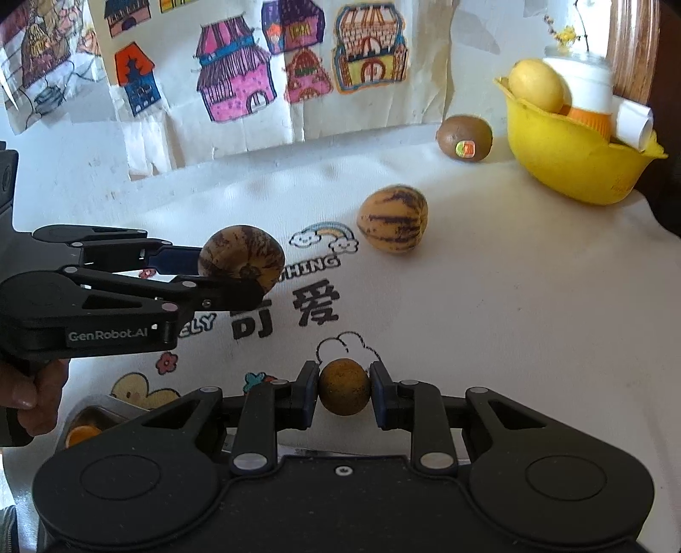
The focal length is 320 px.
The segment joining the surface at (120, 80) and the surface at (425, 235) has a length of 34.0 centimetres.
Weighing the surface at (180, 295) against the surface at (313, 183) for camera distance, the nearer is the surface at (180, 295).
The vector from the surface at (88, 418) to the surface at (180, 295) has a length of 14.2 centimetres.
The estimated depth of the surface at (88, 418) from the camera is 15.9 centimetres.
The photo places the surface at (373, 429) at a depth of 16.4 centimetres.
